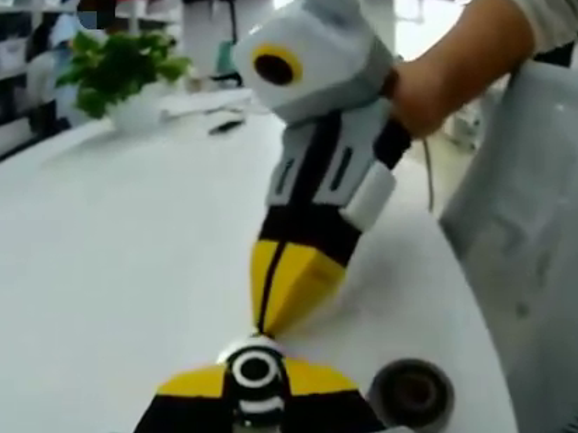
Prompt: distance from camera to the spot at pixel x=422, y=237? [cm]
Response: 24.7

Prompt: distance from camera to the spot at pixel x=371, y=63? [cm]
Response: 13.5

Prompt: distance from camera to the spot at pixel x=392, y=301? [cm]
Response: 18.1

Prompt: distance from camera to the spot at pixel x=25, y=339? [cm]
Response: 12.8

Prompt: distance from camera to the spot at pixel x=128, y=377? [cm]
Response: 12.3

